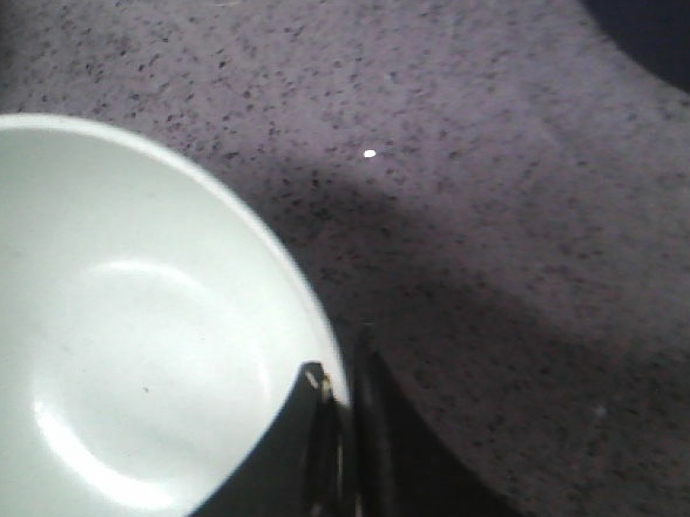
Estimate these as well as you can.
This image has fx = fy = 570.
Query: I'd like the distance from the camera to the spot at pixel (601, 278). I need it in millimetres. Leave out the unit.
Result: 192
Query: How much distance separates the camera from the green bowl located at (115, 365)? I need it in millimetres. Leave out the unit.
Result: 163
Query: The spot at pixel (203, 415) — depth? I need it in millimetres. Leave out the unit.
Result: 162
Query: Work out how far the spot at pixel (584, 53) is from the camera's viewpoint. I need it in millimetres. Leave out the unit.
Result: 203
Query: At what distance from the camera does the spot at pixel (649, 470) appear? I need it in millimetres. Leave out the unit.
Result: 183
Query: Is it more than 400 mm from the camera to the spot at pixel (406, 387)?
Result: no
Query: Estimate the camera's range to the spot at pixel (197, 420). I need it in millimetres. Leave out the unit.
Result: 162
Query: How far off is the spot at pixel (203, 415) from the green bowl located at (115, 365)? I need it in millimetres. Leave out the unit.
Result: 29
